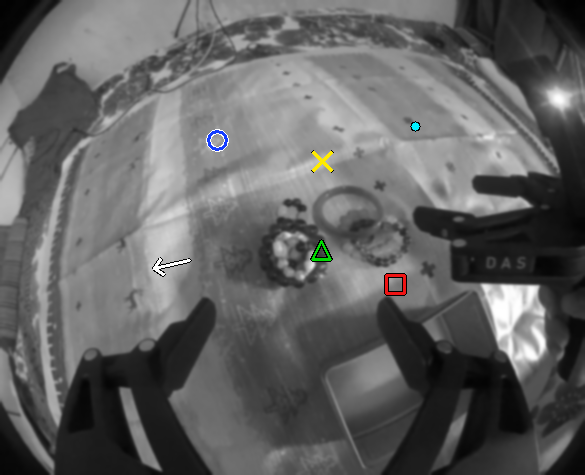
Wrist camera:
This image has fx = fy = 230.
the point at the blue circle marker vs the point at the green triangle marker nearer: point at the green triangle marker
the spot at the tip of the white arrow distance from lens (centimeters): 22.2
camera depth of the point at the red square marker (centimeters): 21.4
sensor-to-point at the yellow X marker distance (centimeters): 27.4
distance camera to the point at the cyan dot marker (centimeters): 30.9
